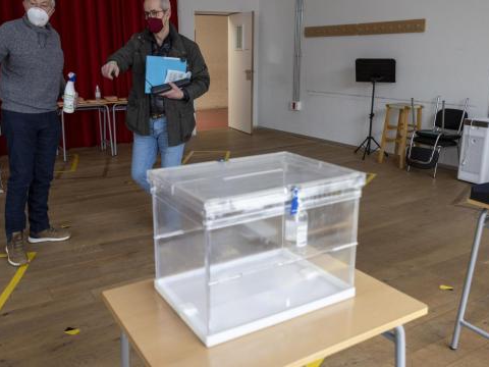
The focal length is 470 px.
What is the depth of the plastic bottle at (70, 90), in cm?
296.3
